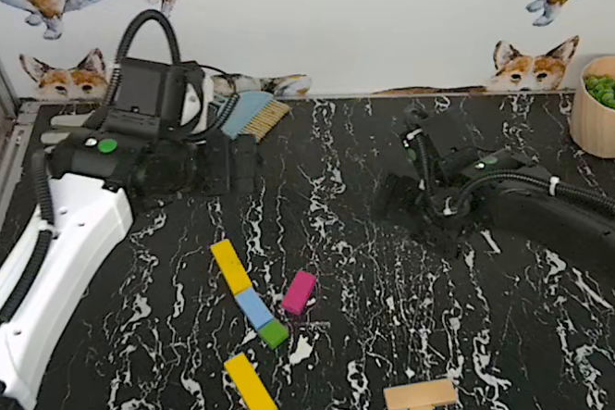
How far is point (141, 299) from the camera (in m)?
0.99
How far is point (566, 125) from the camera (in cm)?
120.3
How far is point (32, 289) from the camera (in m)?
0.48
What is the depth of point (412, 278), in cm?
101.1
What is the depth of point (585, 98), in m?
1.09
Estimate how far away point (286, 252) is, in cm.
104.2
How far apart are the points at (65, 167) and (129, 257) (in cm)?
51.1
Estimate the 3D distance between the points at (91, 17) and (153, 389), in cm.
60.5
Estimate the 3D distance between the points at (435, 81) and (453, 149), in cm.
51.6
